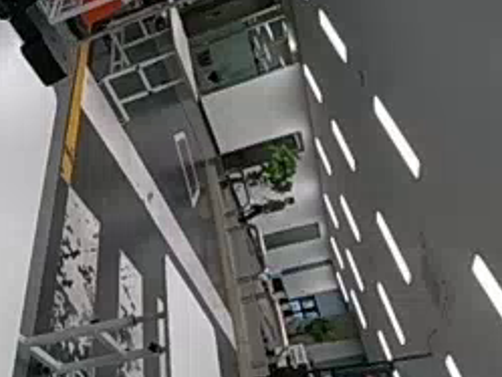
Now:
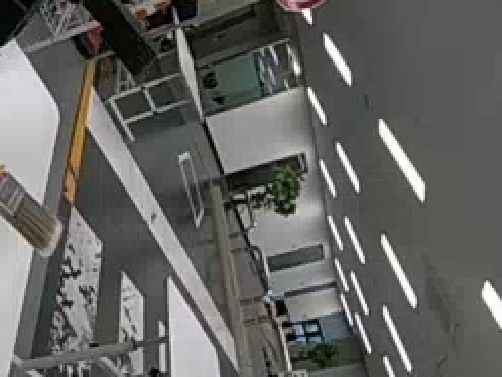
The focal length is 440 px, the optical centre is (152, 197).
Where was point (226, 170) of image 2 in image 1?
[222, 149]
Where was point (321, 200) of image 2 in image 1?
[317, 178]
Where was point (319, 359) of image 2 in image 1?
[315, 333]
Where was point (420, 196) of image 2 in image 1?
[414, 173]
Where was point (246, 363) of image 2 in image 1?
[244, 340]
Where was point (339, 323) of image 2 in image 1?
[335, 299]
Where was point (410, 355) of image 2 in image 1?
[403, 330]
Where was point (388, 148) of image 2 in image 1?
[383, 125]
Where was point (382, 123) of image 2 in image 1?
[376, 100]
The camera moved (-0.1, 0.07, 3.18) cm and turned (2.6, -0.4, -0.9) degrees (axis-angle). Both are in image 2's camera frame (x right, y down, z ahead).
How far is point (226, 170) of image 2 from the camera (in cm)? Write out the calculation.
In image 1: (222, 149)
Lens distortion: small
With the camera's turn undone = (222, 149) rotated by (-2.6, 0.4, 0.9) degrees = (225, 170)
Parallax in x = 225 − 226 = -1 px, too small to triangulate
Estimated depth ≈ 947.5 cm
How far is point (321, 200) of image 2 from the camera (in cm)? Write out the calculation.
In image 1: (317, 178)
Lens distortion: small
With the camera's turn undone = (317, 178) rotated by (-2.6, 0.4, 0.9) degrees = (321, 201)
Parallax in y = 201 − 200 = 1 px, too small to triangulate
Estimated depth ≈ 960.9 cm
